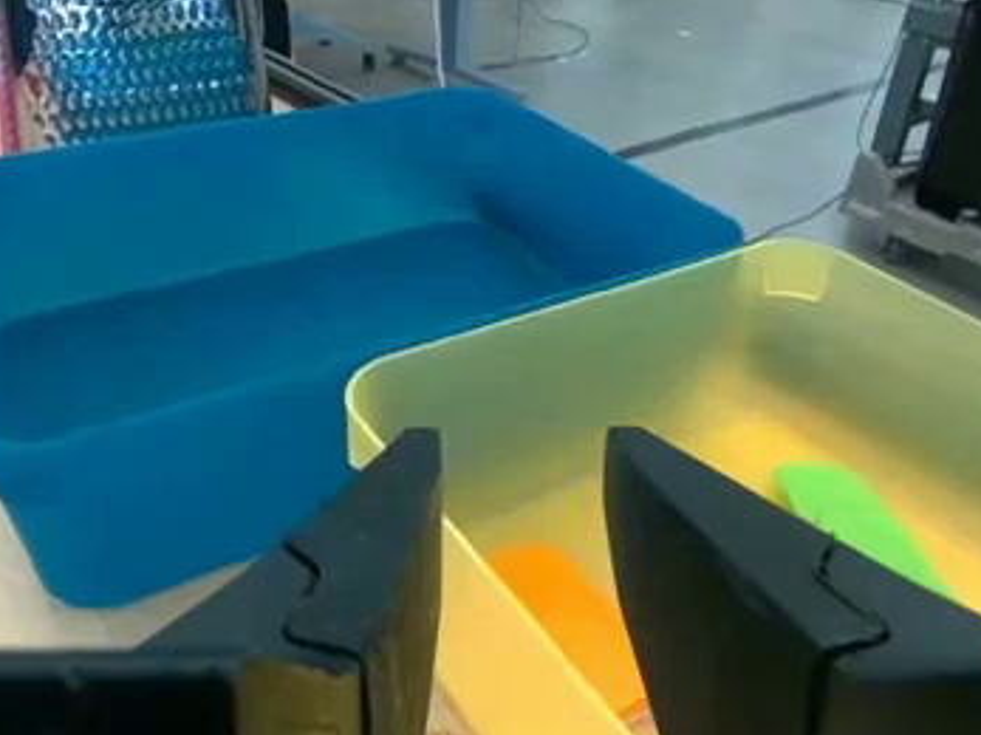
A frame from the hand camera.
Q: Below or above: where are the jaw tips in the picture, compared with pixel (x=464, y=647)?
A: above
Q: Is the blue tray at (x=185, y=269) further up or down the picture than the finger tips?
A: up
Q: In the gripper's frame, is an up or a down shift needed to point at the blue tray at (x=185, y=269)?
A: down
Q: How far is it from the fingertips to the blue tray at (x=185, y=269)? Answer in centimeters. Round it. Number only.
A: 32
